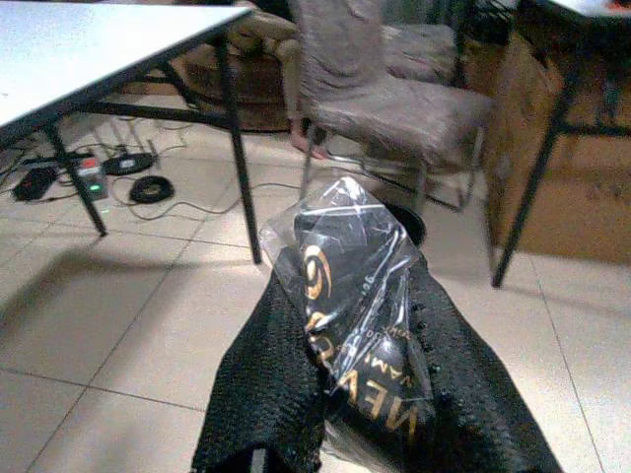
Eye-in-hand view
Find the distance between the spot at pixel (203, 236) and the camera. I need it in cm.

The spot at pixel (203, 236) has a depth from the camera of 133.1 cm.

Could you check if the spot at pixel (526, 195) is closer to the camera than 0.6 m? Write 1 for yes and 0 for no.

0

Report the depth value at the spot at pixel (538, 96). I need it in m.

From where the picture was taken, the spot at pixel (538, 96) is about 1.021 m away.

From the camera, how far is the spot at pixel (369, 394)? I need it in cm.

The spot at pixel (369, 394) sits 6.1 cm from the camera.

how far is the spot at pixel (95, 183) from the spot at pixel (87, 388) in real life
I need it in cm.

The 3D distance between the spot at pixel (87, 388) and the spot at pixel (95, 183) comes to 85.4 cm.

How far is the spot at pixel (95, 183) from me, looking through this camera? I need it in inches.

The depth of the spot at pixel (95, 183) is 59.1 in.

